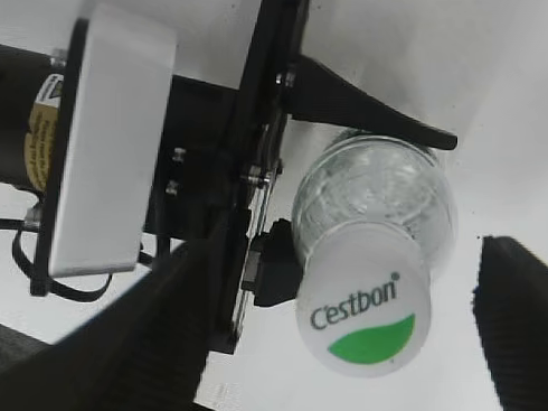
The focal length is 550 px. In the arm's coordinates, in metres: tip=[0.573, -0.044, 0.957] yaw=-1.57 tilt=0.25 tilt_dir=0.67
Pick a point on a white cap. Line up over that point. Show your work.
White cap: pixel (362, 298)
Where the gripper would land: (352, 259)
Error right in the picture: about 0.003 m
Error up in the picture: about -0.009 m
Picture right, in the arm's axes = (cos(yaw), sin(yaw)) = (cos(-1.57), sin(-1.57)) = (0.001, -1.000)
Picture up, in the arm's axes = (-sin(yaw), cos(yaw)) = (1.000, 0.001)
Move = error right * picture right + error up * picture up = 0.003 * (0.001, -1.000) + (-0.009) * (1.000, 0.001) = (-0.009, -0.003) m
Target = tip + move = (0.573, -0.044) + (-0.009, -0.003) = (0.564, -0.047) m
Length of the move = sqrt((-0.009)^2 + (-0.003)^2) = 0.009 m
Lined up before the move (within 0.02 m)? 0.009 < 0.02, so yes
